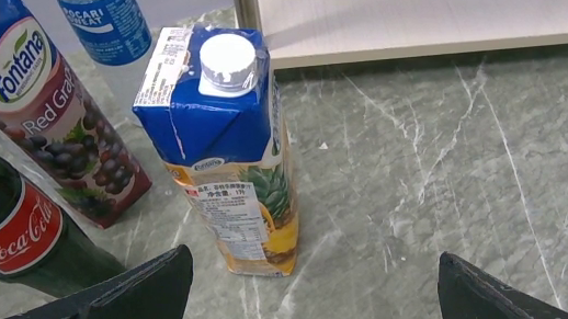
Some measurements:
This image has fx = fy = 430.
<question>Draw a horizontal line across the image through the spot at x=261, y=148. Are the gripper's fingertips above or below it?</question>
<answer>Below</answer>
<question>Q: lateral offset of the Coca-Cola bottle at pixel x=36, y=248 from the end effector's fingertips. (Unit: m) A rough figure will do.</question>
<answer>left 0.19</answer>
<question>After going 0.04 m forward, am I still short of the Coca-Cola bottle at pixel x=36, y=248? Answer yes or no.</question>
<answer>Yes</answer>
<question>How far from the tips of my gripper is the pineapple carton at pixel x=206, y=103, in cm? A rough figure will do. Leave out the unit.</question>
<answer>12</answer>
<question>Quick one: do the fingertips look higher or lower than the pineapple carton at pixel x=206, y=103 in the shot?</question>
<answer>Lower</answer>
